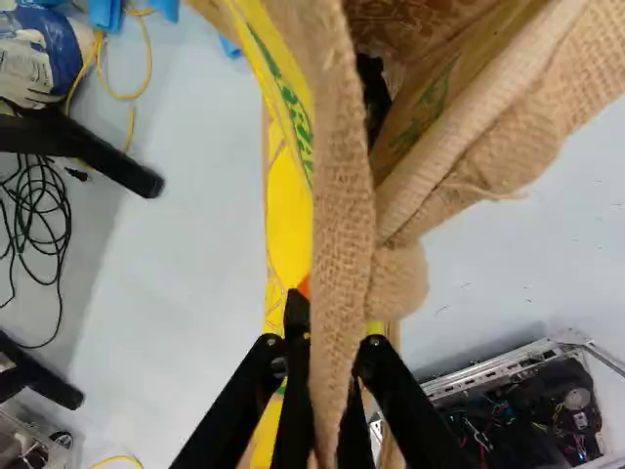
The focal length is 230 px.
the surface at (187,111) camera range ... 22.8 in.
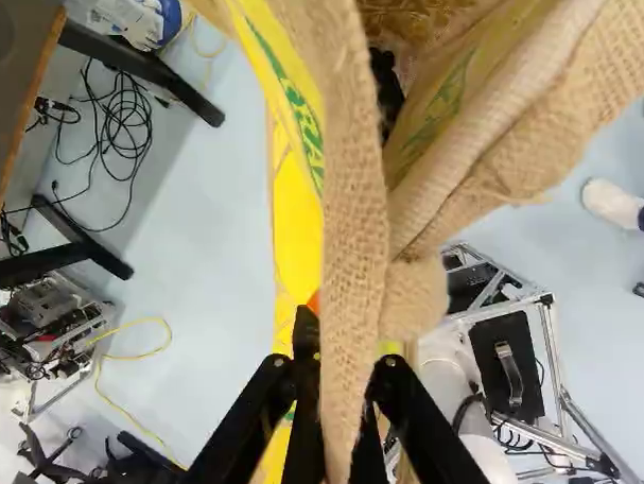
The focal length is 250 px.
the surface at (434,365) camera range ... 20.5 in.
